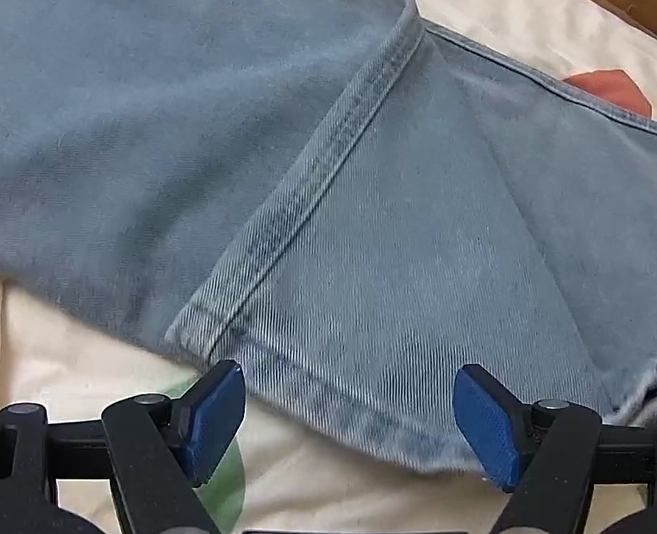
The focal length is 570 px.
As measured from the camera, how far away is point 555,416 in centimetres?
8.9

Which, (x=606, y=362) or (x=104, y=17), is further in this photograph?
(x=104, y=17)

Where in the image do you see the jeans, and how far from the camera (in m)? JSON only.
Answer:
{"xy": [148, 99], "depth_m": 0.263}

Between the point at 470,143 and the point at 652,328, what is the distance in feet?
0.409

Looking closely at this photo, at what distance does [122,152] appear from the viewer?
24.9 centimetres

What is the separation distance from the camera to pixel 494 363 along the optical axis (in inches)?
8.74

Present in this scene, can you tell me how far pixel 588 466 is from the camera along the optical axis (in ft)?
0.234

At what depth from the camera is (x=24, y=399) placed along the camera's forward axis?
20.5 cm

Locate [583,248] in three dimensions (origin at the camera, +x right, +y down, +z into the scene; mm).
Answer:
(118, -8, 250)

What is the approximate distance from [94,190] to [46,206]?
0.024 m

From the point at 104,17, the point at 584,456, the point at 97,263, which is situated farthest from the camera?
the point at 104,17

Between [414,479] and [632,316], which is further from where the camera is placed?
[632,316]

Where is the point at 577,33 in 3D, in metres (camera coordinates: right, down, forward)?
(0.165, -0.157, 0.338)

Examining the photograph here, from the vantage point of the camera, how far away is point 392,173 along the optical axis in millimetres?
257

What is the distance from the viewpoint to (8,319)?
21.8 centimetres

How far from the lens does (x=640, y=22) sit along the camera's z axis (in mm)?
373

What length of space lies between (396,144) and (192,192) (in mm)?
97

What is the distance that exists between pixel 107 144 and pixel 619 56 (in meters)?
0.318
